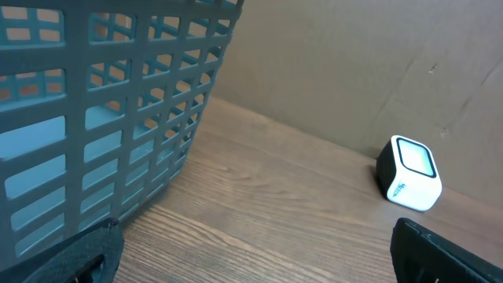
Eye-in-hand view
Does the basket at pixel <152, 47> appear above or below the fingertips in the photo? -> In the photo, the basket at pixel <152, 47> is above the fingertips.
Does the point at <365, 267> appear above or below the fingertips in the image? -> The point at <365, 267> appears below the fingertips in the image.
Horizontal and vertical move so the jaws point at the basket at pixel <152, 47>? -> Translate 0.056 metres left and 0.057 metres up.
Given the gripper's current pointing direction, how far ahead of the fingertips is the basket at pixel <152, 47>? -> 0.083 metres more.
